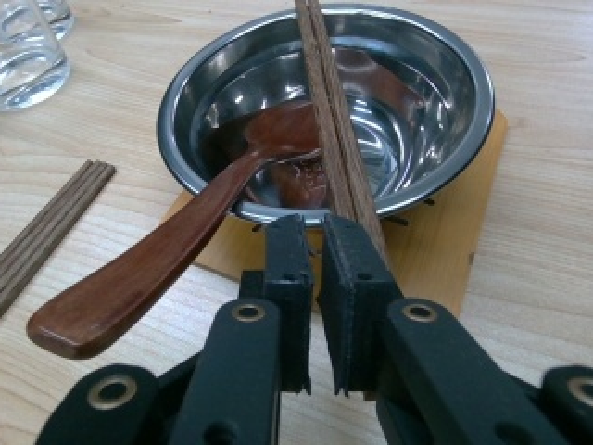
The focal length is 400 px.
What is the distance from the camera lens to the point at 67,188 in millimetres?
216

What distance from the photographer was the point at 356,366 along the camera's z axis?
0.078m

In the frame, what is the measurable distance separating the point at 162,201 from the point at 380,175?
11.2cm

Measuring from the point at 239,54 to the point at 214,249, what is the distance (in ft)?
0.325

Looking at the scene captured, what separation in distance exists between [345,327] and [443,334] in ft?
0.062

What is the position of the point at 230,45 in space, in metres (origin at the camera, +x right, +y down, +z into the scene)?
(-0.033, -0.088, 0.198)

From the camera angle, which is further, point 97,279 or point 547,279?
point 547,279

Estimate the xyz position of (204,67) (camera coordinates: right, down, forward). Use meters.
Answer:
(-0.044, -0.074, 0.191)

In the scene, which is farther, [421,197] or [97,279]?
[421,197]

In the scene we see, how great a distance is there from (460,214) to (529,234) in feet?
0.095

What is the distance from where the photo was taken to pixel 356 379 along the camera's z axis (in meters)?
0.079

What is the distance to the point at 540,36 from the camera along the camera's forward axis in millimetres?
252

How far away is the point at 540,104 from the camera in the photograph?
0.220 meters

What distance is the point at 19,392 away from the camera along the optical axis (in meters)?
0.158

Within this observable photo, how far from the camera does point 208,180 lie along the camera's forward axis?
16.0 cm

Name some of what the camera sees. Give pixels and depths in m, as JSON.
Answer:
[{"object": "steel bowl", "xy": [443, 56], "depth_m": 0.178}]

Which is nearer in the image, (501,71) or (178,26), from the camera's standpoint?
(501,71)

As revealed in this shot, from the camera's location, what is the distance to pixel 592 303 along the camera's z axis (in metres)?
0.158
